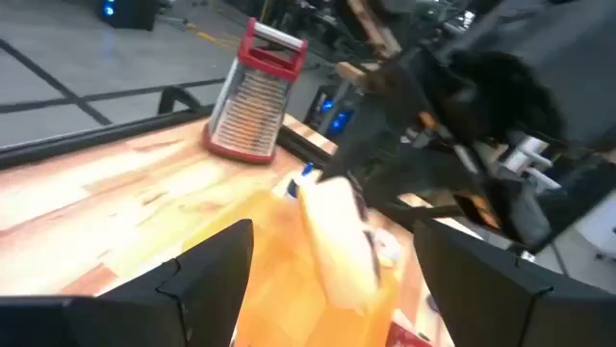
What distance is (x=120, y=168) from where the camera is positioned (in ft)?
1.609

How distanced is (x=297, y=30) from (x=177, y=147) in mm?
4582

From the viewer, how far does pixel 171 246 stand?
0.418 meters

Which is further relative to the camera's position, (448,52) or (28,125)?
(28,125)

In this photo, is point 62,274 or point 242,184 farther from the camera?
point 242,184

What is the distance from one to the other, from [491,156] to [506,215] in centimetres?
3.6

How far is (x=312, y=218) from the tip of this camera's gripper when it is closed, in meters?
0.042

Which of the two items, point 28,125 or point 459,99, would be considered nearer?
point 459,99

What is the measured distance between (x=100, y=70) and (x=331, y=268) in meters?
2.848

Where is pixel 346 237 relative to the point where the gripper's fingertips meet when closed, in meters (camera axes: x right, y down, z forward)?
(0.007, 0.010, 0.038)

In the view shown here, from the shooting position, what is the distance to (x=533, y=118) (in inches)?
5.77

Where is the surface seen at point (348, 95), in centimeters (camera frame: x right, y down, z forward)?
(26.9, -55.6, 215.7)

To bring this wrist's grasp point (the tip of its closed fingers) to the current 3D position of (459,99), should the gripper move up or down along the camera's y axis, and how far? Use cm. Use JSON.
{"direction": "up", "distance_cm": 5.9}

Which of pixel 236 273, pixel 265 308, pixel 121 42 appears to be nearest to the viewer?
pixel 236 273

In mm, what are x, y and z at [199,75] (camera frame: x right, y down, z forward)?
(-1071, -976, 3012)

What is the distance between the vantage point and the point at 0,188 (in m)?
0.381

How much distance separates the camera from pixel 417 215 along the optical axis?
685 millimetres

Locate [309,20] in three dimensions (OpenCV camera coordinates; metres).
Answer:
(-0.009, -2.256, 4.502)

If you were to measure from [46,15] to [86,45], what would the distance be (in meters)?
0.526

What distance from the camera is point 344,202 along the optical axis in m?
0.156

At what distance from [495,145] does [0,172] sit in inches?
21.64

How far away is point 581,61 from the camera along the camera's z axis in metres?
0.117

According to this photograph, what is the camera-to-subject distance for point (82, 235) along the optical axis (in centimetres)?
37.7

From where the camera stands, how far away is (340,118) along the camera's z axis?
2.329 meters

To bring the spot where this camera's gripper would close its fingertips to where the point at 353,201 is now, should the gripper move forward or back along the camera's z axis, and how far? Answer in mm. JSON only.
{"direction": "forward", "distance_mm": 52}

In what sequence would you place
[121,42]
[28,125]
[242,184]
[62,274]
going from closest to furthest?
[62,274] → [242,184] → [28,125] → [121,42]

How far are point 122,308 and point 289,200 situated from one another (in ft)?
1.554
